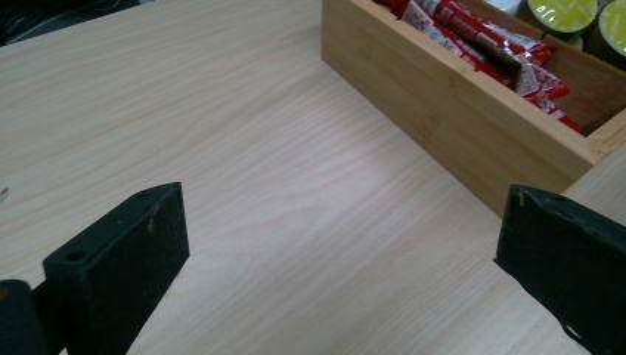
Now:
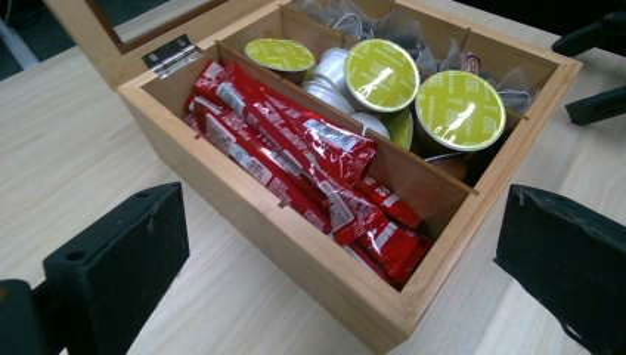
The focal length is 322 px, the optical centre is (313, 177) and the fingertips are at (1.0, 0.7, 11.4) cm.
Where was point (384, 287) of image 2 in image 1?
[572, 132]
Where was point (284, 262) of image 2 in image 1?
[444, 139]
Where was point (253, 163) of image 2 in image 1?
[446, 43]
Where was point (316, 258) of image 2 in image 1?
[510, 106]
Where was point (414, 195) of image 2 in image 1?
[574, 104]
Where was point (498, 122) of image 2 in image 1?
out of view
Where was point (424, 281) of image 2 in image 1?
[607, 134]
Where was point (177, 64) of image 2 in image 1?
out of view
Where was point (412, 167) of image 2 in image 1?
[588, 70]
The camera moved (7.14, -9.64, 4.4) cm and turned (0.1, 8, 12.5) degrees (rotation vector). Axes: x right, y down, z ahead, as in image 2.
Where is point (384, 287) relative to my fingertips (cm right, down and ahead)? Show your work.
Match in image 1: (572, 132)
Lens distortion: small
Corrected for the turn = (572, 132) rotated by (-0.1, -8, -12.5) degrees = (491, 91)
Disparity in y = 91 - 287 = -196 px
Pixels from centre = 91 - 177 = -86 px
Depth = (focal length * move down - pixels from centre * move ahead) / disparity = (322 * (-9.64) - (-86) * 4.4) / (-196) = (-3104.08 - (-378.4)) / (-196) = -2725.68 / (-196) = 13.9 cm
Right of the camera = (x - centre x) * depth / focal length = (384 - 313) * 13.9 / 322 = 3.1 cm
Down from the camera = (y - centre y) * depth / focal length = (287 - 177) * 13.9 / 322 = 4.7 cm
Offset = (right, down, depth) - fingertips = (3.1, 4.7, 13.9) - (1.0, 0.7, 11.4) = (2.1, 4.0, 2.5) cm
Is that point where the fingertips would close? no
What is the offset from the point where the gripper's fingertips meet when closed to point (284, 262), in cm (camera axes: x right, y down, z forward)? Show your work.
Match in image 1: (444, 139)
Lens distortion: small
Corrected for the turn = (444, 139) rotated by (-0.1, -8, -12.5) degrees = (384, 120)
Disparity in y = 120 - 262 = -142 px
Pixels from centre = 120 - 177 = -57 px
Depth = (focal length * move down - pixels from centre * move ahead) / disparity = (322 * (-9.64) - (-57) * 4.4) / (-142) = (-3104.08 - (-250.8)) / (-142) = -2853.28 / (-142) = 20.1 cm
Right of the camera = (x - centre x) * depth / focal length = (284 - 313) * 20.1 / 322 = -1.8 cm
Down from the camera = (y - centre y) * depth / focal length = (262 - 177) * 20.1 / 322 = 5.3 cm
Offset = (right, down, depth) - fingertips = (-1.8, 5.3, 20.1) - (1.0, 0.7, 11.4) = (-2.8, 4.6, 8.7) cm
Is that point where the fingertips would close? no
